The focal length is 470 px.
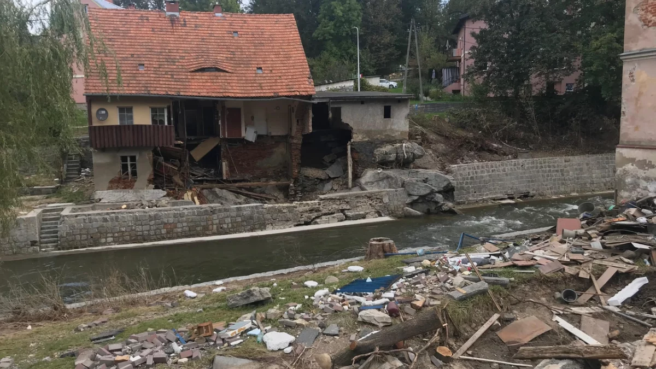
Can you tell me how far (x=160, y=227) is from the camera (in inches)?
637

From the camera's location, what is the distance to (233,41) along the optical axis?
2133cm

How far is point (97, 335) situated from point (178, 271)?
6314mm

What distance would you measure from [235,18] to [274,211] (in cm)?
1036

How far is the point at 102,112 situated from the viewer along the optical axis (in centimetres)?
1789

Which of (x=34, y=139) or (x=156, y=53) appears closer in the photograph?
(x=34, y=139)

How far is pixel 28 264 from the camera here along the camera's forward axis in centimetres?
1395

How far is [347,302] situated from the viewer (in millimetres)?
6656

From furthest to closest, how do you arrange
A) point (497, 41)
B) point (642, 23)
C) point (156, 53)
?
point (497, 41) → point (156, 53) → point (642, 23)

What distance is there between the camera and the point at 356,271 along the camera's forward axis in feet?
28.7

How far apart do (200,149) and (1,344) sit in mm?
14540

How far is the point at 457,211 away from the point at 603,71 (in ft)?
32.1

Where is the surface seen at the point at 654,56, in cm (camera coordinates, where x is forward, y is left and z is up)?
(1200, -833, 326)

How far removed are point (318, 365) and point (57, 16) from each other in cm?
654

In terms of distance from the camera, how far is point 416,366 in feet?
16.9

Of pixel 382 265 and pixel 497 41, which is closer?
pixel 382 265

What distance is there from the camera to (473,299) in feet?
20.6

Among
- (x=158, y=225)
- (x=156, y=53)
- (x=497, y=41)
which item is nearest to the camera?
(x=158, y=225)

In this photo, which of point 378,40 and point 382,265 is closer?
point 382,265

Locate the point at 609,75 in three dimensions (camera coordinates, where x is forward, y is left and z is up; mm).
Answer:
(21516, -12859, 4999)

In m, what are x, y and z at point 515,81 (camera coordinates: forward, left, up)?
(25.72, -10.23, 5.62)

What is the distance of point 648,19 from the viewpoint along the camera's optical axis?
11789 millimetres

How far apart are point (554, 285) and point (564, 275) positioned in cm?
31
